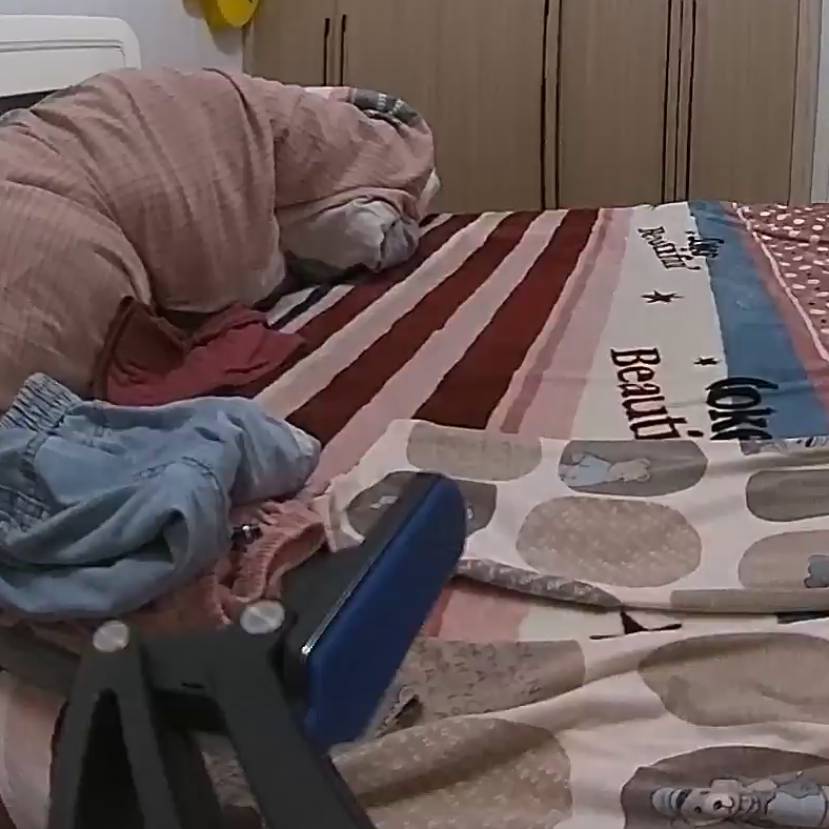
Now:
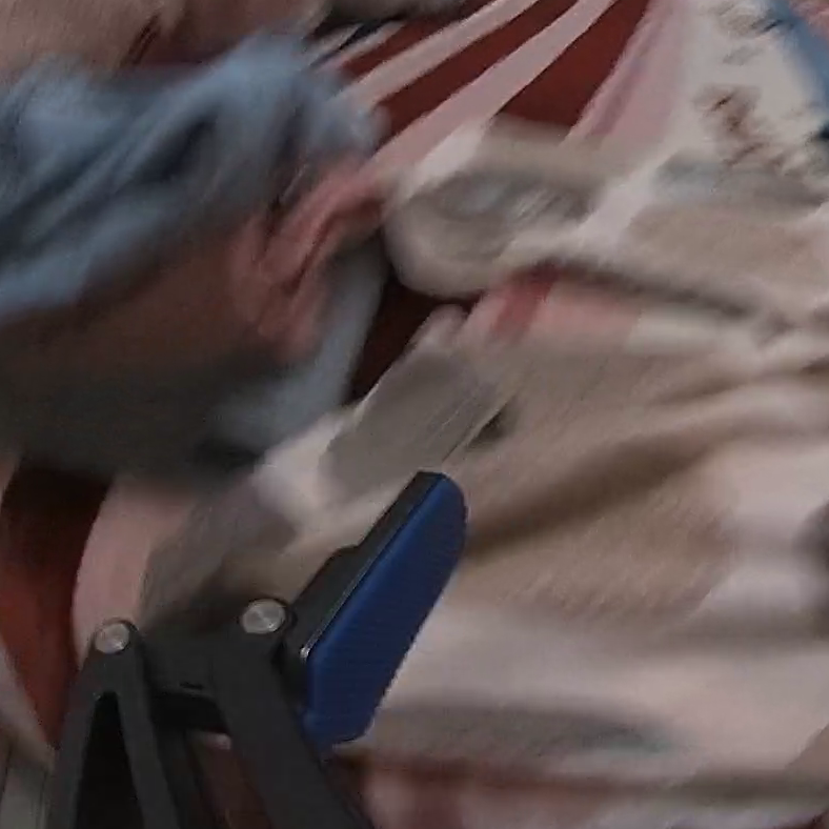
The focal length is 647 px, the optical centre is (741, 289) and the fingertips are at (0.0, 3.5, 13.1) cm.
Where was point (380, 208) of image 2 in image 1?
[321, 530]
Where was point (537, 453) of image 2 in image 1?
[428, 738]
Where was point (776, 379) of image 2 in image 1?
[618, 672]
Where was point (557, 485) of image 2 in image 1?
[442, 760]
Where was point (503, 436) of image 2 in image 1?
[409, 721]
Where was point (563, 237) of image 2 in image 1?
[468, 542]
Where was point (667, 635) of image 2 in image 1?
out of view
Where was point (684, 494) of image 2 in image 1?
[538, 764]
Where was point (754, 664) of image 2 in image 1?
out of view
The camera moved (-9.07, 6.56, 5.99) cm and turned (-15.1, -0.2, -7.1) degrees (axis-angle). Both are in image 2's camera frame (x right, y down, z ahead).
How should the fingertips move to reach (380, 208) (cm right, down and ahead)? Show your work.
Match in image 1: (321, 530)
Lens distortion: too large to triangulate
Depth ≈ 24.5 cm
Right of the camera ≈ -15.5 cm
Down from the camera ≈ -3.5 cm
From the fingertips = (right, down, depth) − fingertips = (-15.5, -3.5, 24.5) − (0.0, 3.5, 13.1) = (-15.5, -7.0, 11.4) cm
If I closed now, would that point be between the fingertips? no
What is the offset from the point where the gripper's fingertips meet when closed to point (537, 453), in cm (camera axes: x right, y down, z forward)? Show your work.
Match in image 1: (428, 738)
Lens distortion: too large to triangulate
Depth ≈ 19.0 cm
Right of the camera ≈ -6.4 cm
Down from the camera ≈ 5.1 cm
From the fingertips = (right, down, depth) − fingertips = (-6.4, 5.1, 19.0) − (0.0, 3.5, 13.1) = (-6.4, 1.6, 5.9) cm
If I closed now, would that point be between the fingertips? no
